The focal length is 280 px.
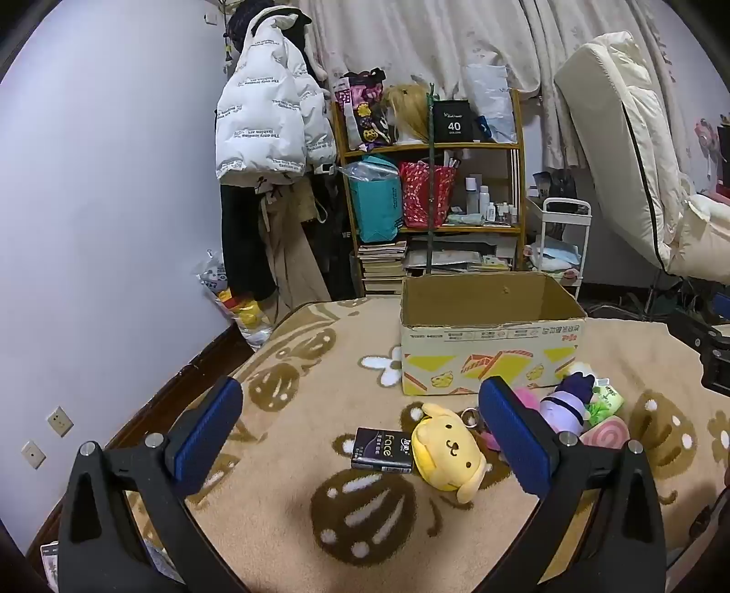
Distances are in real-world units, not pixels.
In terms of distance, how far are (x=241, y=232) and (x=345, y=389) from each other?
0.81m

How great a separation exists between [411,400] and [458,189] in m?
1.05

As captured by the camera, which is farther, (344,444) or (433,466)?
(344,444)

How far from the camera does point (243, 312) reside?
44.20 inches

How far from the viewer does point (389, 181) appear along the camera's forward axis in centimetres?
94.6

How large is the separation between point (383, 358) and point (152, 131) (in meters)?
1.18

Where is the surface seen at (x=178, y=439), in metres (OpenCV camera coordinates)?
(-0.055, 0.042, 0.063)

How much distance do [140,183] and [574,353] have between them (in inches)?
51.48

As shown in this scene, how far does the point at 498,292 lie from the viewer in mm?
413

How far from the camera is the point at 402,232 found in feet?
3.64

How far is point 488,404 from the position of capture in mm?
98

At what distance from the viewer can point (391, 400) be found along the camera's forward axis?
351 mm

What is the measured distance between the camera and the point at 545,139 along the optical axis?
2.888ft

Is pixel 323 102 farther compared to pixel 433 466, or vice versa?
pixel 323 102

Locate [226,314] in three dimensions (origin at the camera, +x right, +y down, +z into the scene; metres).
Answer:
(-0.644, 0.080, 1.238)

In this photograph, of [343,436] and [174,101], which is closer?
[343,436]

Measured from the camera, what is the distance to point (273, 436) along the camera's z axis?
324 millimetres
